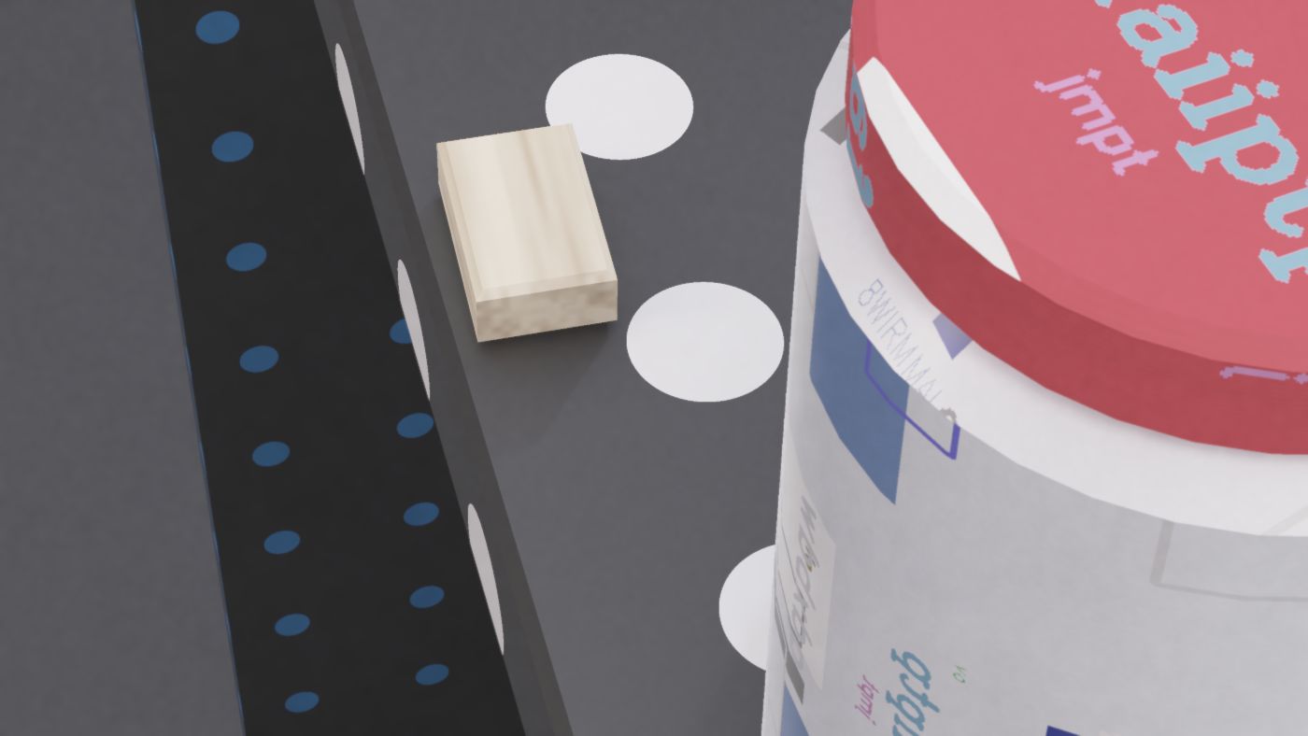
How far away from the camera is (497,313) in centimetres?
44.0

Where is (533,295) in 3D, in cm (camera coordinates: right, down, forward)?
(-1.7, -1.0, 43.9)

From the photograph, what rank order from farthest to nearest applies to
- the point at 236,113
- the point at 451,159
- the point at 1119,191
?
1. the point at 236,113
2. the point at 451,159
3. the point at 1119,191

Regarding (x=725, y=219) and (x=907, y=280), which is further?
(x=725, y=219)

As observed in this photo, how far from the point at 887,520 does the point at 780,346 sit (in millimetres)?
145

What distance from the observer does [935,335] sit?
0.284 meters

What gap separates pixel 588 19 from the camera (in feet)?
1.599

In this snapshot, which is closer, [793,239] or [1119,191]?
[1119,191]

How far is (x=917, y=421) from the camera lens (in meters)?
0.287

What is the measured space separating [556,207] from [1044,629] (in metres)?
0.168

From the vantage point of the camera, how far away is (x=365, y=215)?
1077mm

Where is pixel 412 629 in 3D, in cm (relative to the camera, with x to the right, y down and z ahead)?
(-9.6, 10.4, 126.6)

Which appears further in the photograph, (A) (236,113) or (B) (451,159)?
(A) (236,113)

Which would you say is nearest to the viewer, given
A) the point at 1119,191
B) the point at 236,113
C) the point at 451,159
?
the point at 1119,191

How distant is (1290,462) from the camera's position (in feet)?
0.900

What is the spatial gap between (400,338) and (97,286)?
0.443 meters

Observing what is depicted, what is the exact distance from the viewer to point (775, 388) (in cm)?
44.1

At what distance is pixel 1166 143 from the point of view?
10.91 inches

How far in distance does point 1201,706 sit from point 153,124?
0.762 meters

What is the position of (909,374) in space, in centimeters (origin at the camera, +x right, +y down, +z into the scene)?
(2.3, 0.1, 28.5)

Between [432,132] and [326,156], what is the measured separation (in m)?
0.585

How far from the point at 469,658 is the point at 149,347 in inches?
11.88

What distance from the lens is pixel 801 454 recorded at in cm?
32.0
